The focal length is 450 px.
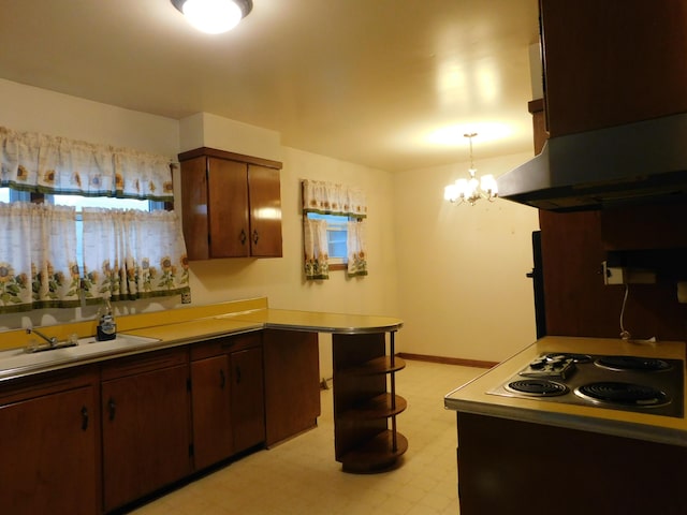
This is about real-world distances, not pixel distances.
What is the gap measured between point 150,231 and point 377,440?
7.02 ft

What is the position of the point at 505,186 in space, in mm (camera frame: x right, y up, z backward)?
(550, 243, -1517)

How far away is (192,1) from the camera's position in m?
1.80

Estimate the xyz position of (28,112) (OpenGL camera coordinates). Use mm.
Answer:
(-1887, 871, -2670)

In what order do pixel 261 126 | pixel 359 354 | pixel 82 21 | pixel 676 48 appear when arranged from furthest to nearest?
1. pixel 261 126
2. pixel 359 354
3. pixel 82 21
4. pixel 676 48

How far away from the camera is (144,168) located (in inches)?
123

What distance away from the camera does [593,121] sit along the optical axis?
1.37m

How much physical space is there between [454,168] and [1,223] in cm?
451

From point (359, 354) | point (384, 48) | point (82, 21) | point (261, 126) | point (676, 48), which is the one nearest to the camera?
point (676, 48)

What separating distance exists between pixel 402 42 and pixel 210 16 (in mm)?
989

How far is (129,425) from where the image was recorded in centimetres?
244

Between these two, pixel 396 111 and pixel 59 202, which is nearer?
pixel 59 202

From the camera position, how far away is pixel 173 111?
3.25 metres

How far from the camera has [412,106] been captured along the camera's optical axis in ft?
11.0

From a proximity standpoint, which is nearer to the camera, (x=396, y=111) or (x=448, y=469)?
(x=448, y=469)

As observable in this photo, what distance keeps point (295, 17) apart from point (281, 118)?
1.50 metres

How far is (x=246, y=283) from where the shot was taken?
12.8 ft

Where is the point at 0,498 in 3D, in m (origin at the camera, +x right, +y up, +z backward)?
(-1.51, -1.06, -1.96)

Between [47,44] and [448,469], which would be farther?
[448,469]

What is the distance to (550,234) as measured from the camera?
7.89ft

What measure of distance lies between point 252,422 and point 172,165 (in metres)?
1.98

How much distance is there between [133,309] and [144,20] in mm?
1885

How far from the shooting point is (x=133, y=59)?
241 centimetres
